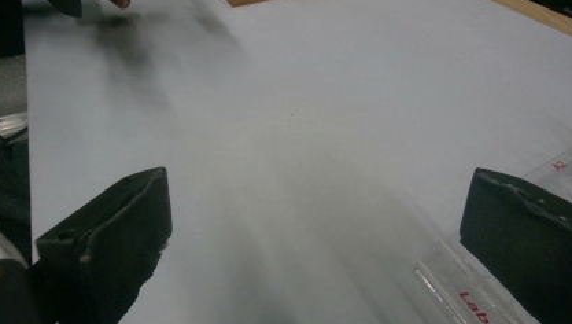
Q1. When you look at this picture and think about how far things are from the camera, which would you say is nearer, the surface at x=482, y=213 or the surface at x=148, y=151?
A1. surface at x=482, y=213

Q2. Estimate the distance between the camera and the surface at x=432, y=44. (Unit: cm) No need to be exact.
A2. 30

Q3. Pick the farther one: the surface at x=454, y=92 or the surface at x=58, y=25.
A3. surface at x=58, y=25

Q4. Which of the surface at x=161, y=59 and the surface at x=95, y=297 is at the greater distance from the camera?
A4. surface at x=161, y=59

